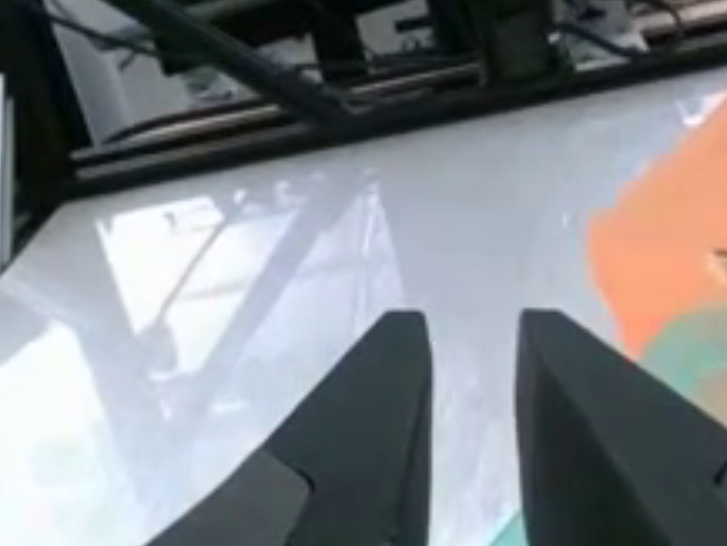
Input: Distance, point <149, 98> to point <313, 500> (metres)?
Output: 0.904 metres
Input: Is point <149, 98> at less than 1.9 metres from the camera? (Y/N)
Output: Y
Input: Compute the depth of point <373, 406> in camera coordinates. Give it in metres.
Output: 0.083 metres
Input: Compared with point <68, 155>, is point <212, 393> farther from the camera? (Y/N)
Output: N
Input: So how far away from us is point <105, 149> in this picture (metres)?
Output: 0.851 metres
